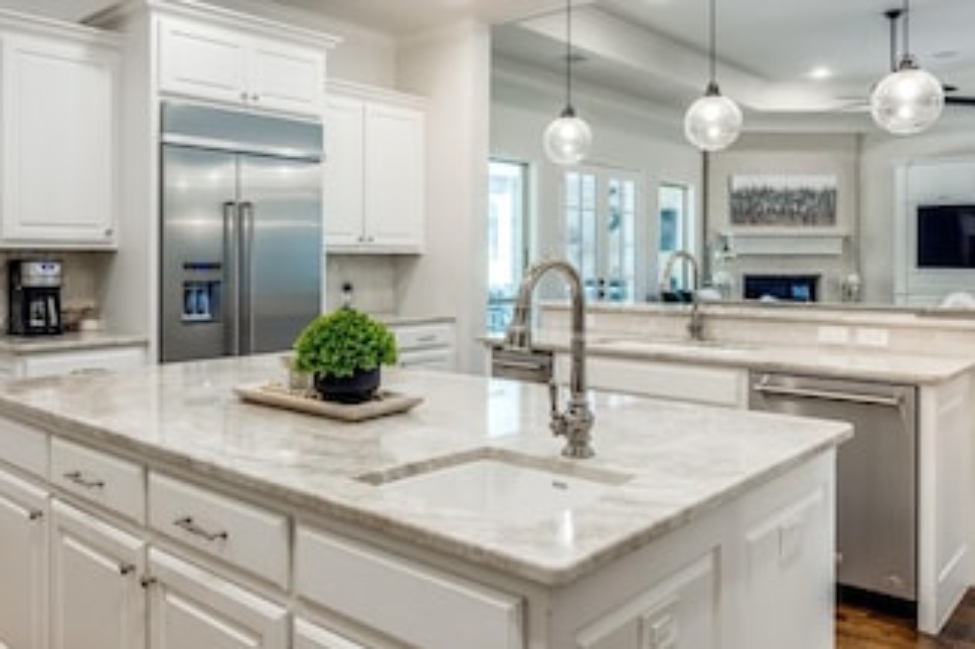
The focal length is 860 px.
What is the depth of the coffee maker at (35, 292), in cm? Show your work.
Opposite edges: (35, 257), (35, 336)
True size: about 37.3 cm
Size in pixels = 336 - 257 = 79 px
Depth = focal length * true size / size in pixels = 860 * 37.3 / 79 = 406.1 cm
